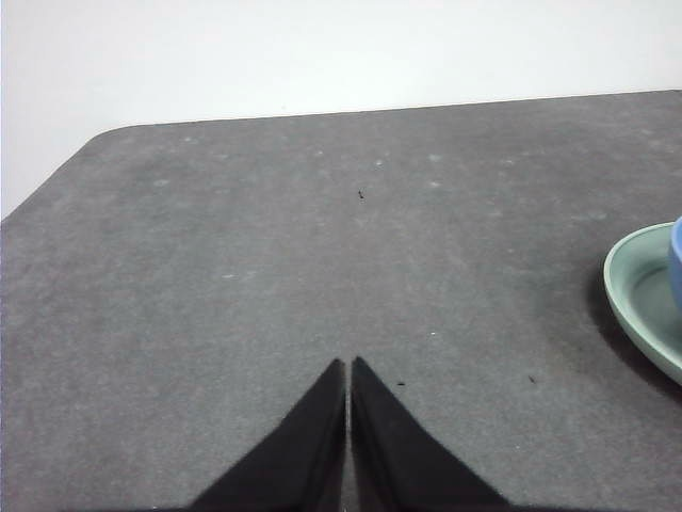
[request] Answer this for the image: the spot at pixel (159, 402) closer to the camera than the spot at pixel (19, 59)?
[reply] yep
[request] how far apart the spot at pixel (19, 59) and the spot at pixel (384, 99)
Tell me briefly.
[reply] approx 18.9in
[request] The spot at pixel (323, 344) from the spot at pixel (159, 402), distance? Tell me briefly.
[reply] About 3.8in.
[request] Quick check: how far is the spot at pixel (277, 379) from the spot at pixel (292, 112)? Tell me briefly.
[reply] roughly 19.8in
